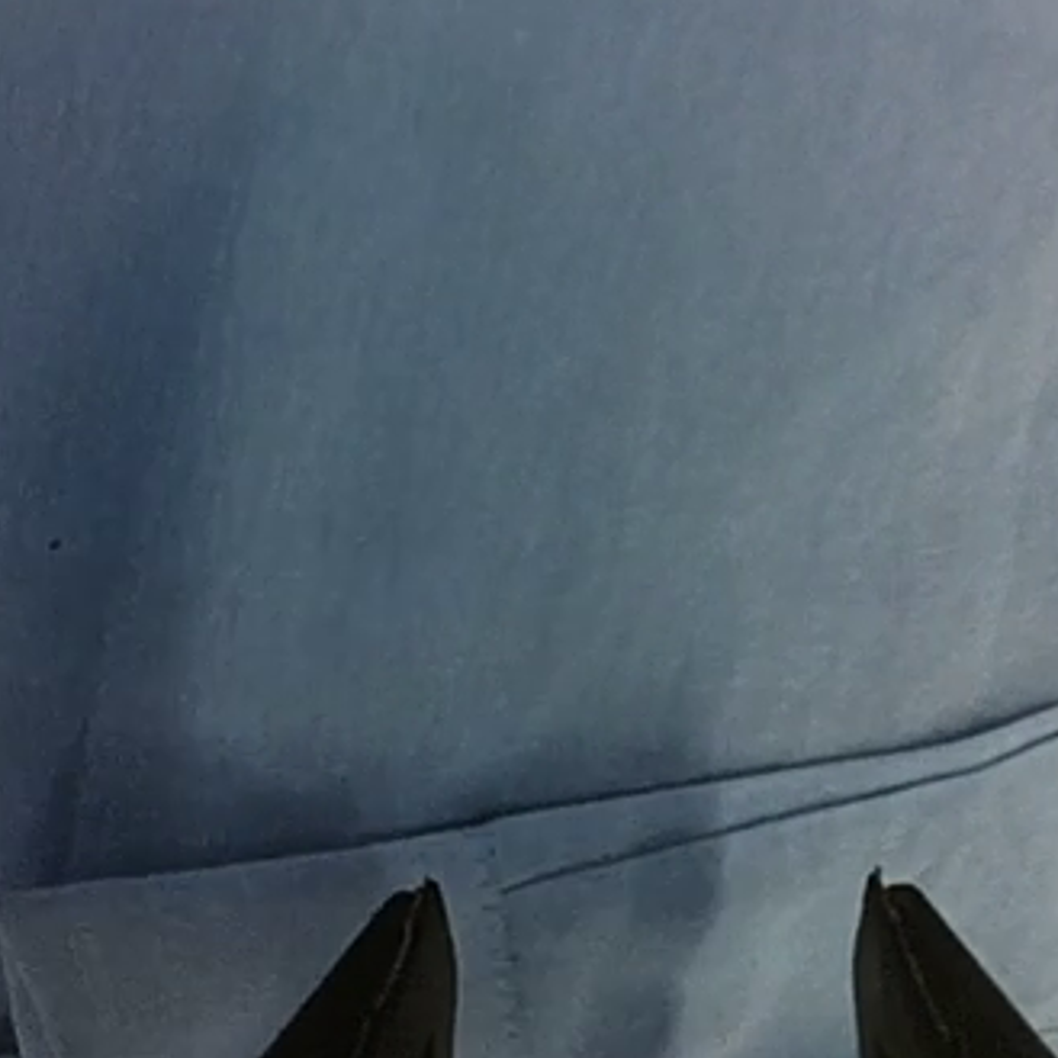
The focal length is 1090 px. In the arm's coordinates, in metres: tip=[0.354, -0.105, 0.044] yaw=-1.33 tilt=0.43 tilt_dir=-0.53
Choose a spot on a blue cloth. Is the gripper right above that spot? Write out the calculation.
Blue cloth: at (426, 210)
Where the gripper would land: (574, 796)
Error right in the picture ~ -0.013 m
Error up in the picture ~ 0.068 m
Picture right, in the arm's axes = (cos(yaw), sin(yaw)) = (cos(-1.33), sin(-1.33)) = (0.238, -0.971)
Picture up, in the arm's axes = (-sin(yaw), cos(yaw)) = (0.971, 0.238)
Move = error right * picture right + error up * picture up = -0.013 * (0.238, -0.971) + 0.068 * (0.971, 0.238) = (0.063, 0.029) m
New position = tip + move = (0.354, -0.105) + (0.063, 0.029) = (0.417, -0.076) m
Length of the move = sqrt(0.063**2 + 0.029**2) = 0.069 m
Lined up (within 0.02 m)? 0.069 >= 0.02, so no
